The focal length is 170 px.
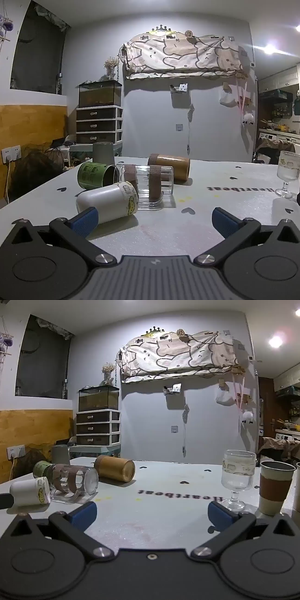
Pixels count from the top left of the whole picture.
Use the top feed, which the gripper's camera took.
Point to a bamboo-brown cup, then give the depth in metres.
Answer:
(180, 168), 0.488 metres

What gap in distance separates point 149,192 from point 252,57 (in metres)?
1.50

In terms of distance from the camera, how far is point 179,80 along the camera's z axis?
1.30m

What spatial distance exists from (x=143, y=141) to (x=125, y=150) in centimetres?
17.5

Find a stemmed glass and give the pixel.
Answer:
(288, 173)

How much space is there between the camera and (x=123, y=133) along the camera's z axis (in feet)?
4.72

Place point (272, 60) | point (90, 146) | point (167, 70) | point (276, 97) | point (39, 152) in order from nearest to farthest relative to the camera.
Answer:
point (39, 152)
point (90, 146)
point (167, 70)
point (272, 60)
point (276, 97)

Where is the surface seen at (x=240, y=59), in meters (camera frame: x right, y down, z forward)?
(0.736, -0.776, 1.158)

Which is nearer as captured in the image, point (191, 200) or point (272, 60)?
point (191, 200)

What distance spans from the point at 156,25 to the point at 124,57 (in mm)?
427

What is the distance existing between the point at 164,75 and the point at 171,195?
1.12m

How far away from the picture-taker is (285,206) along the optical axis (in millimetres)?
311

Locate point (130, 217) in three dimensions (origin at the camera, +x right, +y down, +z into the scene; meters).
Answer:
(-0.037, 0.127, 0.307)

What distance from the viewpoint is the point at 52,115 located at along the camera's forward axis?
126.4cm

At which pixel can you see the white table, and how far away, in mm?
(178, 228), 272 mm

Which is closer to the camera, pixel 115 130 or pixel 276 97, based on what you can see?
pixel 115 130

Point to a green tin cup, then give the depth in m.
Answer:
[96, 175], 0.380 m

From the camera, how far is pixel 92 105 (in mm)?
1244

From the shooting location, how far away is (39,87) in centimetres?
114.5

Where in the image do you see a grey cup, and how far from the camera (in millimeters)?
(103, 150), 482 millimeters

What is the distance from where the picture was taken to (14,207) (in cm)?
30.2

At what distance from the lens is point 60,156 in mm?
1132
